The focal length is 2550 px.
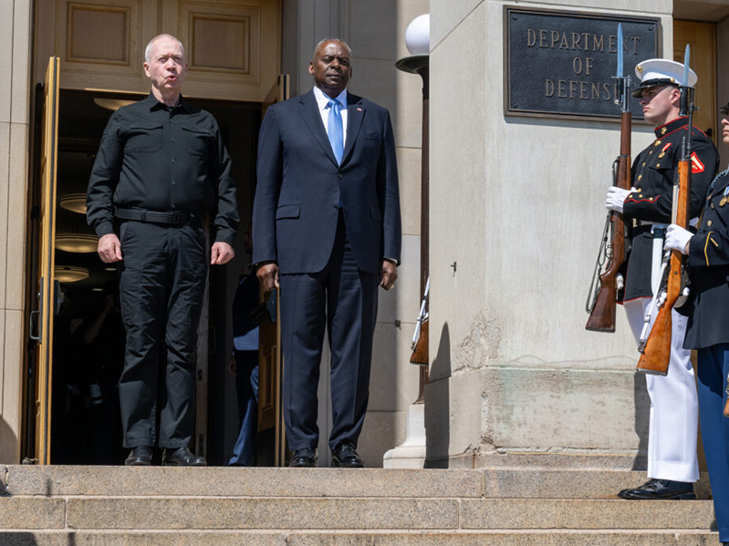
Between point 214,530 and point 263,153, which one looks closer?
point 214,530

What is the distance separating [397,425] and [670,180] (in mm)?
5523

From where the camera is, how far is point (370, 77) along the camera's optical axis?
59.5 ft

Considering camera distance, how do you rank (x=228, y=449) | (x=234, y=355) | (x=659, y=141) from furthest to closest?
1. (x=228, y=449)
2. (x=234, y=355)
3. (x=659, y=141)

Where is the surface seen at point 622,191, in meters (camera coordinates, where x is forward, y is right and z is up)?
(12.84, 1.30, 0.41)

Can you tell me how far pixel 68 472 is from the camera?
11.4 meters

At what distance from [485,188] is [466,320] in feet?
2.53

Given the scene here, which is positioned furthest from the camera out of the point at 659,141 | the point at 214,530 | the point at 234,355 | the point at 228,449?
the point at 228,449

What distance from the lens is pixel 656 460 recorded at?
12110mm

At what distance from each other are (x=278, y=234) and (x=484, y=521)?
2392mm

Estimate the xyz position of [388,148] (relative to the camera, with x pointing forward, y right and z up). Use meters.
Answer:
(13.65, 0.13, 0.67)

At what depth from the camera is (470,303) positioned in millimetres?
13895

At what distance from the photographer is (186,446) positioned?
42.3 feet

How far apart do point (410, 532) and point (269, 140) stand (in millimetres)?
3200

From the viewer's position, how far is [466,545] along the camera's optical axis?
35.4 ft

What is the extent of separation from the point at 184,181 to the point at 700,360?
3320 millimetres

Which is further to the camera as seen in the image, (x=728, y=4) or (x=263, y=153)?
(x=728, y=4)

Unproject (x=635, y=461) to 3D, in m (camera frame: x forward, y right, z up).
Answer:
(13.23, 1.40, -0.98)

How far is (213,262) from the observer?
13.3 metres

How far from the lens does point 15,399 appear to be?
16761 millimetres

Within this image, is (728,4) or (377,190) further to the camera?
(728,4)

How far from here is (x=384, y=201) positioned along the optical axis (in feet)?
44.5

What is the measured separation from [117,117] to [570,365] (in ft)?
9.03
